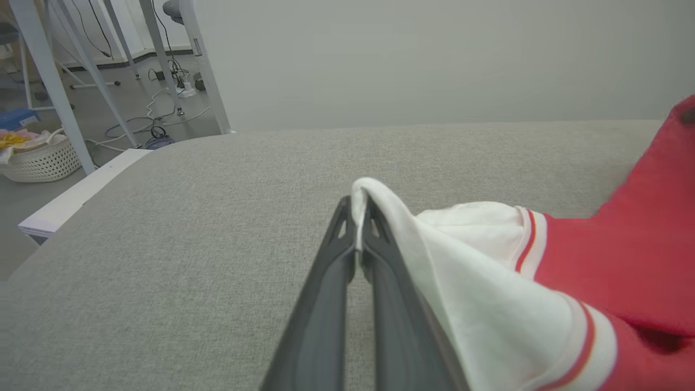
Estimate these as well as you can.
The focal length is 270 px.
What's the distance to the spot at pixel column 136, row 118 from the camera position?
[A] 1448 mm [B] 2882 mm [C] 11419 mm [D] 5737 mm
A
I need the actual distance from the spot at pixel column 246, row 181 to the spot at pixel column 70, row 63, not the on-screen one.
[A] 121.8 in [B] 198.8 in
A
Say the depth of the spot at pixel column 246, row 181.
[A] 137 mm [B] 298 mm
B
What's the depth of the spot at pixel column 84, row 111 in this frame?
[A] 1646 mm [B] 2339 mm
A
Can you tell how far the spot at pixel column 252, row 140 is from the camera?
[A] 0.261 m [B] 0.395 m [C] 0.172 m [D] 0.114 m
B
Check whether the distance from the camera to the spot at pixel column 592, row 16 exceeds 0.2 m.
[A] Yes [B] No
A
